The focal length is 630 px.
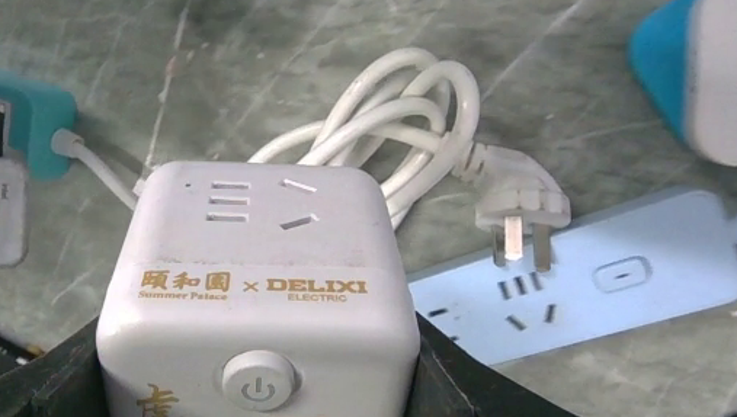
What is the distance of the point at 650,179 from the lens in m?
0.27

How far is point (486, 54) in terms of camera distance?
273mm

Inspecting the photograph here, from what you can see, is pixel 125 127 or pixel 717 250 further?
pixel 125 127

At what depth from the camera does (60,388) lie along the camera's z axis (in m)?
0.09

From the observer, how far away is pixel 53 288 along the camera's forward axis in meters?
0.35

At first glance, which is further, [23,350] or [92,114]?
[23,350]

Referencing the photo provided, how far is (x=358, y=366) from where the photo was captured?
0.350 ft

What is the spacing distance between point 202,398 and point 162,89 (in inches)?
9.21

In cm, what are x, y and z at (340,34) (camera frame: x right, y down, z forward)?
(-1.3, -7.7, 28.4)

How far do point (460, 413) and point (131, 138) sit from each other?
10.90 inches

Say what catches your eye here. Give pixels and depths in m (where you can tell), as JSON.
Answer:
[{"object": "white cube socket", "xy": [262, 285], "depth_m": 0.108}, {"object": "coiled white cord", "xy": [393, 112]}, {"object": "pale blue strip", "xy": [596, 285], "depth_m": 0.252}, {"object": "plug", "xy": [513, 202], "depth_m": 0.229}]

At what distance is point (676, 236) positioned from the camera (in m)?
0.24

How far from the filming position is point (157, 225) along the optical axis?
11.9cm

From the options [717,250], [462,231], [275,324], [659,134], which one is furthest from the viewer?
[462,231]

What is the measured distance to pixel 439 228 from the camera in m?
0.29

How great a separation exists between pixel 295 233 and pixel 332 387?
0.101 ft

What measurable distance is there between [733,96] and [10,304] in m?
0.37

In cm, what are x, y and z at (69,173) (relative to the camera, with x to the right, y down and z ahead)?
(-16.4, -1.9, 32.9)
